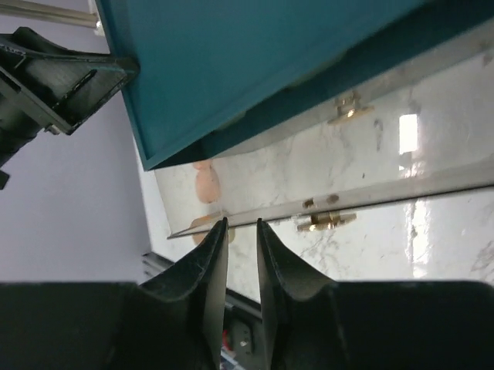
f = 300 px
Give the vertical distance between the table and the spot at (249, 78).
about 0.159 m
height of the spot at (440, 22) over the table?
about 0.086 m
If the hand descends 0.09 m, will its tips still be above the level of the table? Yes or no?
yes
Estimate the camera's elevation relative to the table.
about 0.288 m
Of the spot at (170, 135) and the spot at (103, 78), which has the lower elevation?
the spot at (170, 135)
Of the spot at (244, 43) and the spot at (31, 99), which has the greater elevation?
the spot at (31, 99)
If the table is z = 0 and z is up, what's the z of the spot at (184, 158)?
about 0.122 m
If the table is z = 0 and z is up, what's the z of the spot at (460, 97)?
about 0.000 m
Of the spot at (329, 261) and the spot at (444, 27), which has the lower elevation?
the spot at (329, 261)
